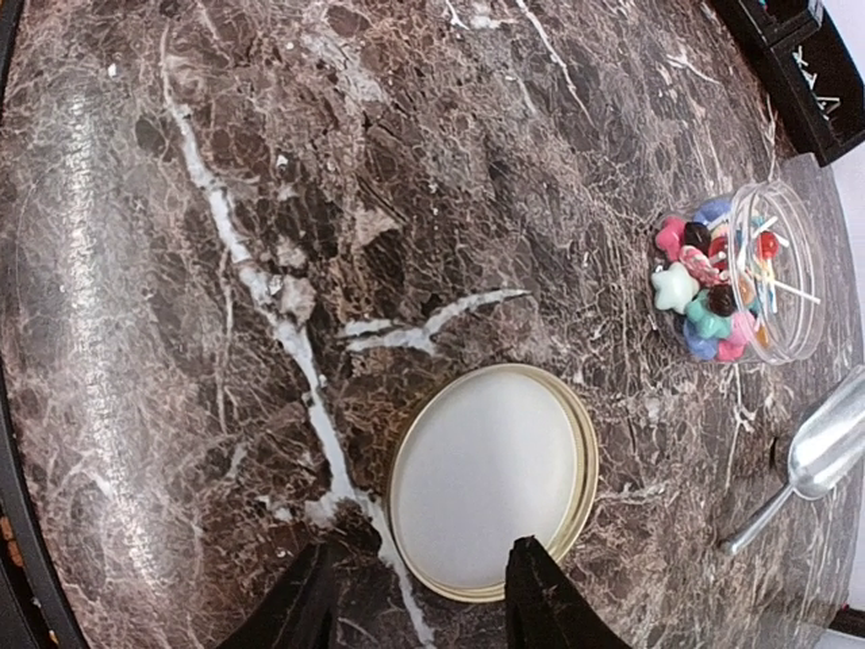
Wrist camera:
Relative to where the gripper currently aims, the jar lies 5.4 in right and 1.3 in up.
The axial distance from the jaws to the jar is 3.8 in.
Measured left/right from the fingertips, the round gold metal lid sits 1.1 in right.
